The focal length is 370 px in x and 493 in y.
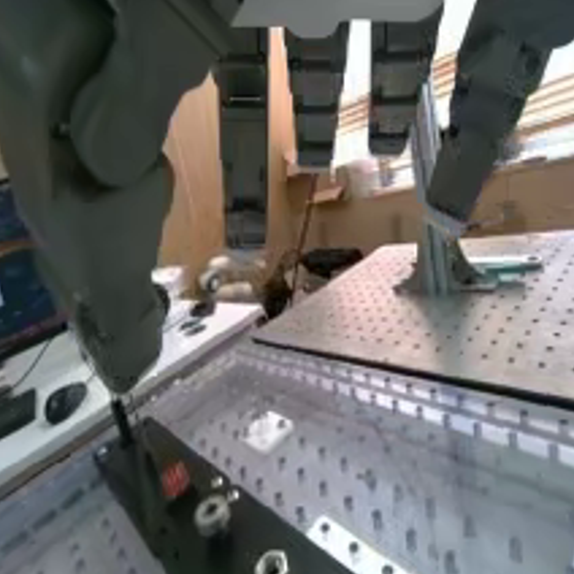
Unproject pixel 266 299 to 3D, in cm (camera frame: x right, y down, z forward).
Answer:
(-18.2, 8.2, 334.1)

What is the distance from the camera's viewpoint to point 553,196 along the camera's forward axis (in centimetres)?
207.7

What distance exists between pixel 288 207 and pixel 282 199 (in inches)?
3.33

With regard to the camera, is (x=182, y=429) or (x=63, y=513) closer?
(x=63, y=513)

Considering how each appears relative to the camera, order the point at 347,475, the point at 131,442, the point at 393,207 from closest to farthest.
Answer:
the point at 347,475, the point at 131,442, the point at 393,207

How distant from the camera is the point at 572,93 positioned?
2.111 metres

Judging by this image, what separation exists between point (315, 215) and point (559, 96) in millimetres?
1863

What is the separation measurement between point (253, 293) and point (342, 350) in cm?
247.6

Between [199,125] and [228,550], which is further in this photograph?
[199,125]

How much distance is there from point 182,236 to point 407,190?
67.80 inches

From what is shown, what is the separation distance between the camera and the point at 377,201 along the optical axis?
2.977m

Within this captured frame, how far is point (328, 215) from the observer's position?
3.302m

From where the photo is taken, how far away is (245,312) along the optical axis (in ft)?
3.133

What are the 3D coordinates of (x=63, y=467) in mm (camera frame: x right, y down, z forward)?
(-250, 152, 415)

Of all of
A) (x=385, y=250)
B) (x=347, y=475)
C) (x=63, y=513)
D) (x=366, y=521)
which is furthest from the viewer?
(x=385, y=250)

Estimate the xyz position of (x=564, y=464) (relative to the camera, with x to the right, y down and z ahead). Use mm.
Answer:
(172, 83, 226)

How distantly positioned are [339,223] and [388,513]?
308.1 centimetres

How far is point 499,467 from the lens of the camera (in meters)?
0.240

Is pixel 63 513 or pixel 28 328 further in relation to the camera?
pixel 28 328

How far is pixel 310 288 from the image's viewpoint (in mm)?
2715

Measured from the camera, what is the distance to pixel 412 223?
9.306ft

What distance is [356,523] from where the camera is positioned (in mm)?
238

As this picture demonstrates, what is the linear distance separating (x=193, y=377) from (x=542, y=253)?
51.8cm
